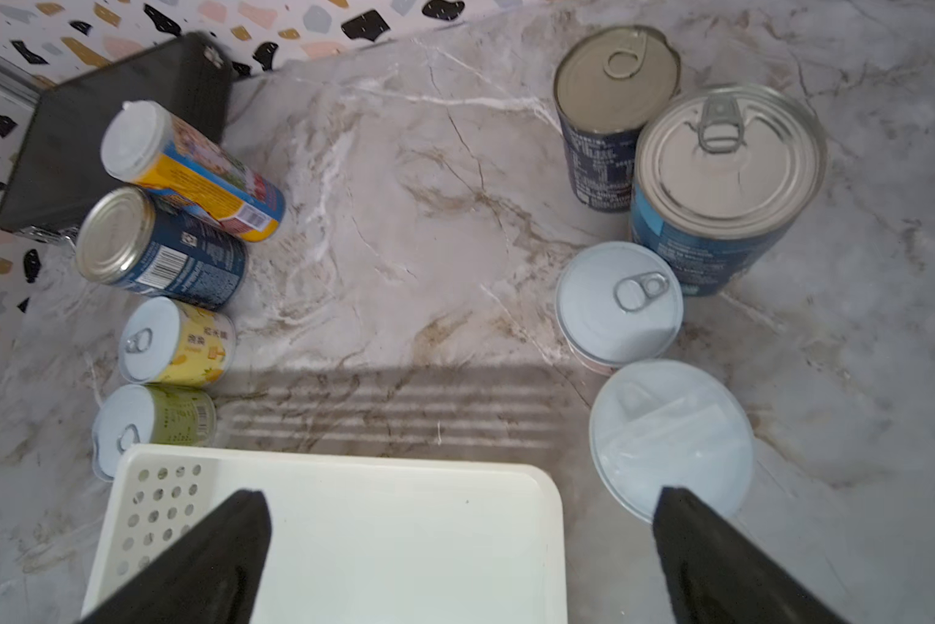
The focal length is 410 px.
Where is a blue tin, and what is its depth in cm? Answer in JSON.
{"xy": [725, 189], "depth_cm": 21.0}
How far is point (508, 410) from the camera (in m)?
0.32
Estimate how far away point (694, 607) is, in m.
0.08
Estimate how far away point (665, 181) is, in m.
0.22
